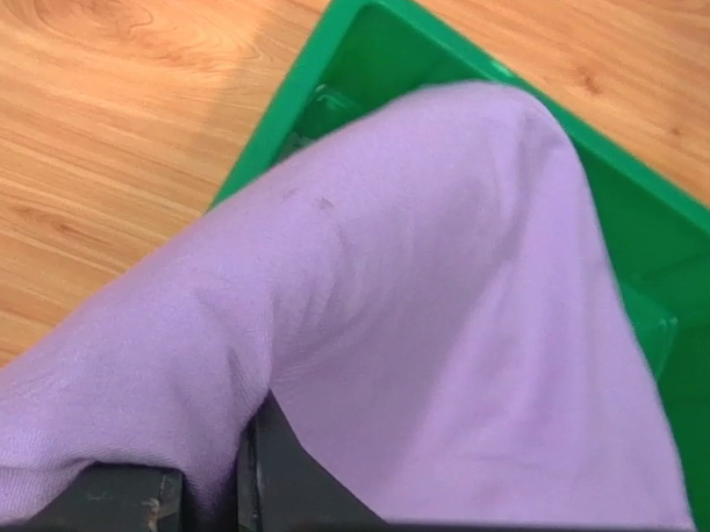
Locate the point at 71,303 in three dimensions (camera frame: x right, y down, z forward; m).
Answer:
(-0.115, 0.015, 0.291)

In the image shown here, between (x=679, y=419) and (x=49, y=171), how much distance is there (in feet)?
0.986

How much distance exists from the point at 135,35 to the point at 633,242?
246mm

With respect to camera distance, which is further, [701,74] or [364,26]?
[701,74]

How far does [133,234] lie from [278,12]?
0.132m

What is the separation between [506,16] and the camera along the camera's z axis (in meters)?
0.416

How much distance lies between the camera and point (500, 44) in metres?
0.410

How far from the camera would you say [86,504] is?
0.267ft

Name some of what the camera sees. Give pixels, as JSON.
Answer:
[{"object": "purple trousers", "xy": [395, 303]}]

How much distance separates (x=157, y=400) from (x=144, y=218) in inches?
8.62

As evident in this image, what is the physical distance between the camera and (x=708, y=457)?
34.1 cm

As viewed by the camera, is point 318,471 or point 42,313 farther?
point 42,313

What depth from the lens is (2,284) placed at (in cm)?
28.1

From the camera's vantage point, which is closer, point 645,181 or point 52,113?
point 52,113

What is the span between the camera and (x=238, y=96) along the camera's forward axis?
13.53 inches

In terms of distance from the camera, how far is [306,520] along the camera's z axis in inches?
3.17

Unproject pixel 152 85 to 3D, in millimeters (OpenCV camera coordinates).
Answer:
(-90, -80, 328)

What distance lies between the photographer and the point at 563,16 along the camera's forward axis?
43.1 centimetres
